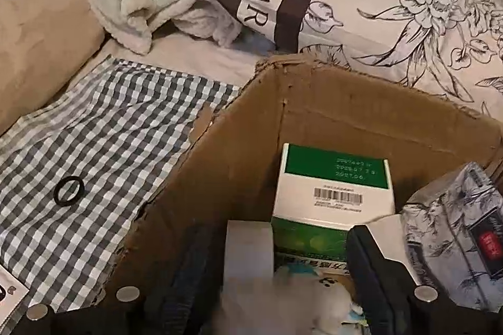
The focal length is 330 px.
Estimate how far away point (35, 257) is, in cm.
23.4
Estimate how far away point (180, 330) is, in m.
0.063
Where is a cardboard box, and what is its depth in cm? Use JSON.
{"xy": [300, 101], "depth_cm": 26.0}
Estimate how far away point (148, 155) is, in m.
0.347
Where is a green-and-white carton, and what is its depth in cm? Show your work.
Position in the image: (326, 191)
Opposite edges: (274, 201), (375, 218)
Apparent span = √((375 - 274)² + (218 - 201)²) = 102 px
Real span ≈ 7.4 cm
Distance = focal length · real span / apparent span = 330 · 7.4 / 102 = 23.9 cm
